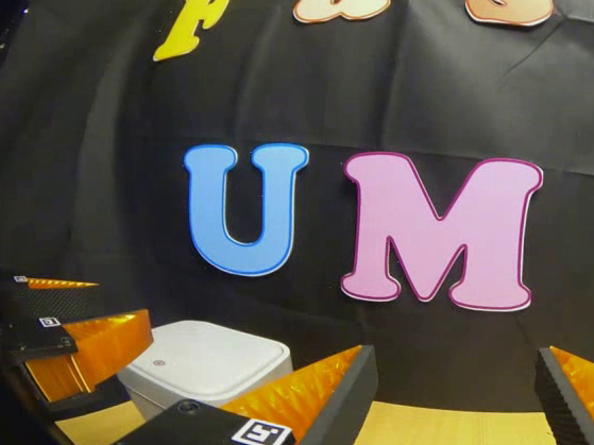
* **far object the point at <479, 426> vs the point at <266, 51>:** the point at <266, 51>
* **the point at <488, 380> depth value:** 52.2 centimetres
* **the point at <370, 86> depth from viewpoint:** 56.8 centimetres
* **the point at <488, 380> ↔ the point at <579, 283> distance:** 28.9 centimetres
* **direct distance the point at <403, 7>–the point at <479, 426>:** 100.2 centimetres
